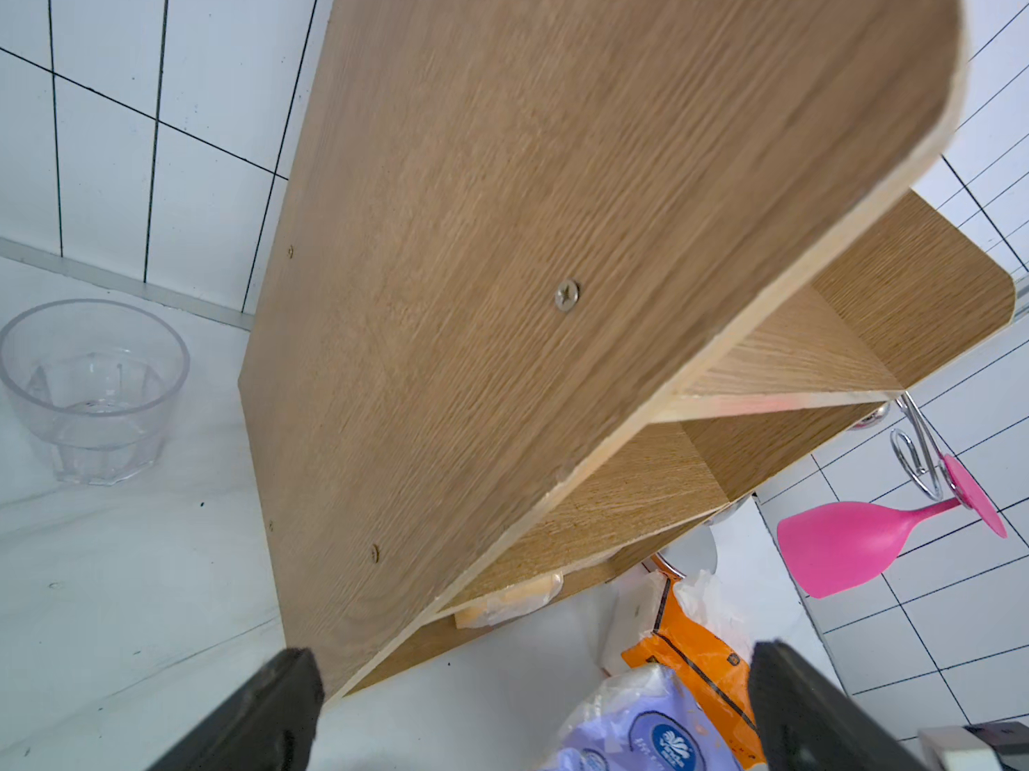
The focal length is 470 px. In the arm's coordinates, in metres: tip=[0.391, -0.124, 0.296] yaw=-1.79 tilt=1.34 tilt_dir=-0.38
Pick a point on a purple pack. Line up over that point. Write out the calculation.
Purple pack: at (644, 756)
Spot straight below the gripper: below the picture
Error right in the picture ≈ 0.151 m
Error up in the picture ≈ 0.021 m
Picture right, in the arm's axes = (cos(yaw), sin(yaw)) = (cos(-1.79), sin(-1.79)) = (-0.217, -0.976)
Picture up, in the arm's axes = (-sin(yaw), cos(yaw)) = (0.976, -0.217)
Move = error right · picture right + error up · picture up = 0.151 · (-0.217, -0.976) + 0.021 · (0.976, -0.217) = (-0.012, -0.152) m
New position = tip + move = (0.391, -0.124) + (-0.012, -0.152) = (0.379, -0.276) m
Length of the move = √((-0.012)² + (-0.152)²) = 0.152 m
Lined up before moving (within 0.02 m)? 0.152 ≥ 0.02, so no
